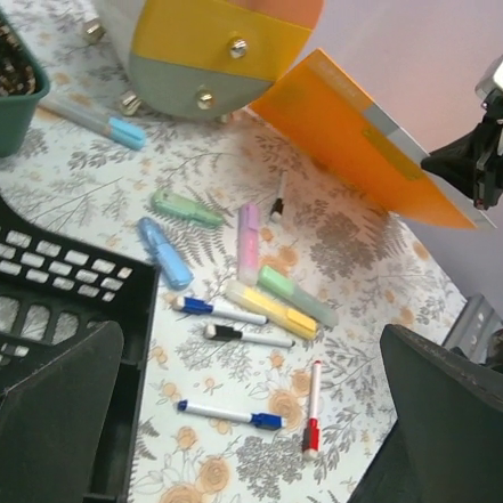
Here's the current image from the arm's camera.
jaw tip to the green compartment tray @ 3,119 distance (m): 0.34
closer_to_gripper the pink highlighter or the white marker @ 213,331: white marker
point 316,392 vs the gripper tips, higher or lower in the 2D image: lower
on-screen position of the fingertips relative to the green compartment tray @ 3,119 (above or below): below
